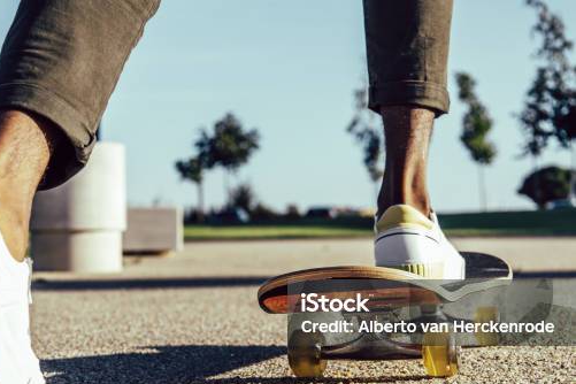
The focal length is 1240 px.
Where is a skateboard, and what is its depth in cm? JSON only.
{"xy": [382, 309], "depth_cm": 165.3}
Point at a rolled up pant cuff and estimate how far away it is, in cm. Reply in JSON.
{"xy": [47, 110], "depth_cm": 139.0}
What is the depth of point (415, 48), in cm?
176.1
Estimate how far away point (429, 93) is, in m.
1.77
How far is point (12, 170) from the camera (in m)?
1.39
